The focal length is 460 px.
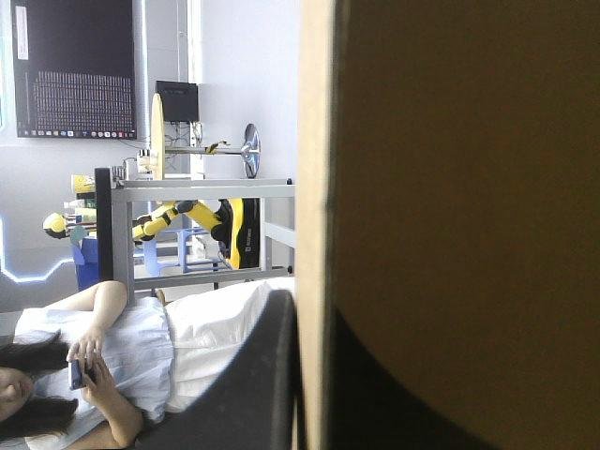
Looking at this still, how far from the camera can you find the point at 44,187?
5350 mm

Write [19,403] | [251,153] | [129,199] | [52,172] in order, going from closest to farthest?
[19,403] → [129,199] → [251,153] → [52,172]

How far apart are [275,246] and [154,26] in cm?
381.4

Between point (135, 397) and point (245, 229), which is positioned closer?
point (135, 397)

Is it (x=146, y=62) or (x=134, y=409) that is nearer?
(x=134, y=409)

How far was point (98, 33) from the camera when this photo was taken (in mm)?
5344

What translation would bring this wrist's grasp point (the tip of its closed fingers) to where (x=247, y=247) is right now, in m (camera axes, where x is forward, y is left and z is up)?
(3.524, 0.382, -0.331)

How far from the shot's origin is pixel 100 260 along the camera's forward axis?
174.3 cm

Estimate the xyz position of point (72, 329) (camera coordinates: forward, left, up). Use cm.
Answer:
(143.6, 68.6, -39.2)

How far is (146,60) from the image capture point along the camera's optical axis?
555.8cm

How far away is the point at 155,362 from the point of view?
143.1cm

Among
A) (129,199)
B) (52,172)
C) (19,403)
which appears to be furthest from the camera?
(52,172)

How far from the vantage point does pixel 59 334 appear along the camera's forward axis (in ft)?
4.66

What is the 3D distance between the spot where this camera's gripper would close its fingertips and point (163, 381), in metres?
1.46

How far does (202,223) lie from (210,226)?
7.0 centimetres

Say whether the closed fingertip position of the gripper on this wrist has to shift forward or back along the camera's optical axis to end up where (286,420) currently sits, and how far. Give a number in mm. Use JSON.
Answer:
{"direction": "back", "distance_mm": 52}

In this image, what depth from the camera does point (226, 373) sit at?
0.261 feet

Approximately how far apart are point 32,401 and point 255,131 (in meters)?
2.46

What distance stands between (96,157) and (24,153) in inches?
28.54

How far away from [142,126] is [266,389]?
591.0 cm

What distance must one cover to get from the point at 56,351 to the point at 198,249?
380.6 centimetres

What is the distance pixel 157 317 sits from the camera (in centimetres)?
150.4

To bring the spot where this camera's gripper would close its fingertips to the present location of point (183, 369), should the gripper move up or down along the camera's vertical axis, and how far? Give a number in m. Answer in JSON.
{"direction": "down", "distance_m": 0.490}

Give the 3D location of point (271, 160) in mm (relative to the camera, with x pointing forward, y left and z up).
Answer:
(3155, 170, 282)

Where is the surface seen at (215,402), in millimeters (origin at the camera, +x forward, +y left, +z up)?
(71, 12, -30)

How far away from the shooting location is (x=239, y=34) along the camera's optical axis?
375.7 centimetres

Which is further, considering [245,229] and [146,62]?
[146,62]
